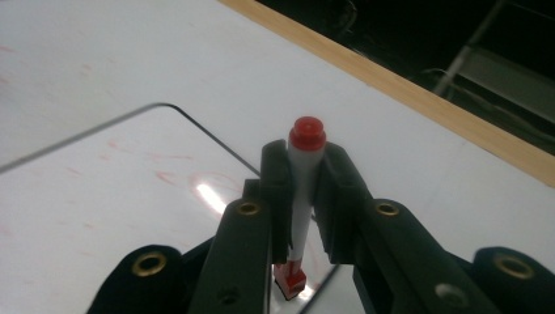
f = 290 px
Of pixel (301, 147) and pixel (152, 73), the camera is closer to pixel (301, 147).
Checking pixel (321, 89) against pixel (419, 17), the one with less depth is pixel (321, 89).
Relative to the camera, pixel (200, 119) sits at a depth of 25.7 centimeters.
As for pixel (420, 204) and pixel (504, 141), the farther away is pixel (504, 141).
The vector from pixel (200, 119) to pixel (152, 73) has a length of 8.6 centimeters.
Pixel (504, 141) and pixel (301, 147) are 36.1 centimeters apart.
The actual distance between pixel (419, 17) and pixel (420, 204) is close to 154.6 centimeters.
